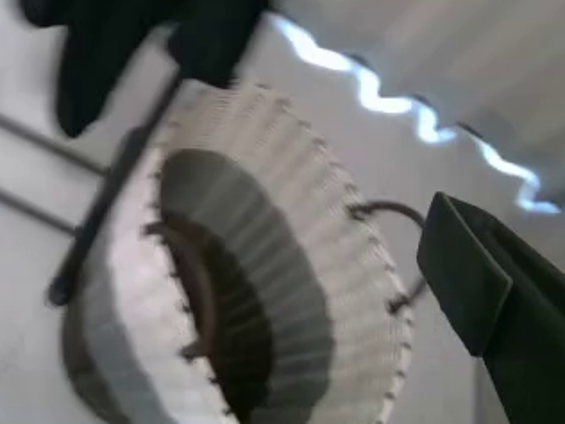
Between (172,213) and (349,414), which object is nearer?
(349,414)

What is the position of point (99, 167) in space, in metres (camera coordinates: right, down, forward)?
(-0.359, -0.089, 1.097)

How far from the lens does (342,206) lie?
2.631ft

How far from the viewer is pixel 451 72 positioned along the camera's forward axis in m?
1.467

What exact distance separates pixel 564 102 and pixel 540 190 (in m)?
0.248

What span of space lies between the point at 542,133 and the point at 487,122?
124 millimetres

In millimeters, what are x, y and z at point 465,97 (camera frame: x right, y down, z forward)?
(431, -276, 1523)

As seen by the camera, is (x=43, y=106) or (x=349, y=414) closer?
(x=349, y=414)

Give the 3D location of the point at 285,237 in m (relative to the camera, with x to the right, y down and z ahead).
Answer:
(0.000, 0.038, 0.902)

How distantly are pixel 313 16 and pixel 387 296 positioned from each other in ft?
2.849

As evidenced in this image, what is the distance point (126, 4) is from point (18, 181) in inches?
22.34

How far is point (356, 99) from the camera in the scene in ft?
5.145

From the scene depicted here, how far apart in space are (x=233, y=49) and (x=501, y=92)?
1.143 meters

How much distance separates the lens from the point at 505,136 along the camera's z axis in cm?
159.5

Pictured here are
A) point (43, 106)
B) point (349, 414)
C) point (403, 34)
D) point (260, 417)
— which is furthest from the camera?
point (403, 34)

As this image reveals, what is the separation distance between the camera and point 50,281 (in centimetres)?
96.3

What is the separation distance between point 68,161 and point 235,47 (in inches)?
27.34

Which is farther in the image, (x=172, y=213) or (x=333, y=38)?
(x=333, y=38)

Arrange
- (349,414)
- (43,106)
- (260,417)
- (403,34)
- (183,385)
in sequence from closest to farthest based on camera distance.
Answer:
(183,385) → (349,414) → (260,417) → (43,106) → (403,34)

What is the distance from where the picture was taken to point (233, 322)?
980 mm

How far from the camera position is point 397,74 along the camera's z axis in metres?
1.510

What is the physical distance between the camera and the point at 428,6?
133.0 centimetres

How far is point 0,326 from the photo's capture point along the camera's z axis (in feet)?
2.917
